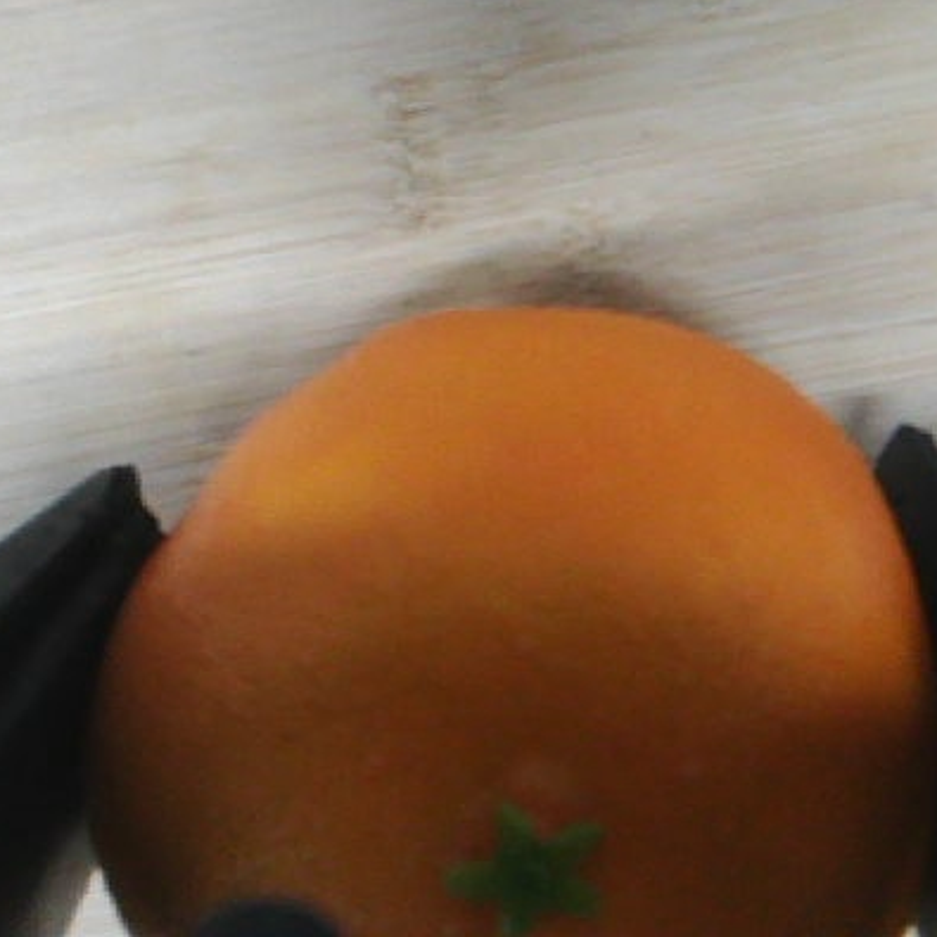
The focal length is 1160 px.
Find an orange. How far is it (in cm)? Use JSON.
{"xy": [549, 570], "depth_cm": 8.5}
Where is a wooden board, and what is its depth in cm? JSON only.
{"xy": [174, 93], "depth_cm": 14.0}
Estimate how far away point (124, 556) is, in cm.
10.3
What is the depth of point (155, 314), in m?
0.139
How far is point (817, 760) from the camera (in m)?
0.084
